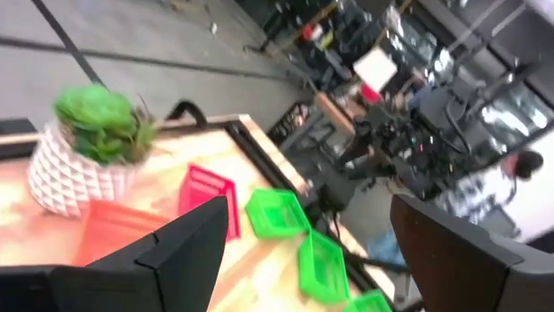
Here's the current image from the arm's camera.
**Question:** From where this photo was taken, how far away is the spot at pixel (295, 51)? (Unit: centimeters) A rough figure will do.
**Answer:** Approximately 494 centimeters

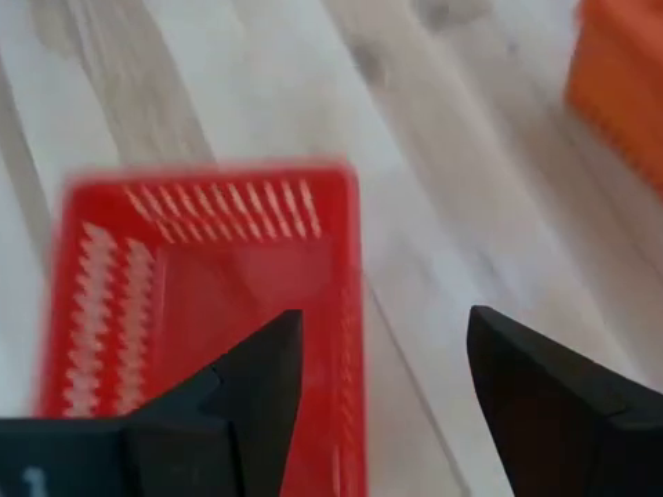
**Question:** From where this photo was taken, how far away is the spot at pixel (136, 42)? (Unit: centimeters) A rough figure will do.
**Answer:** Approximately 27 centimeters

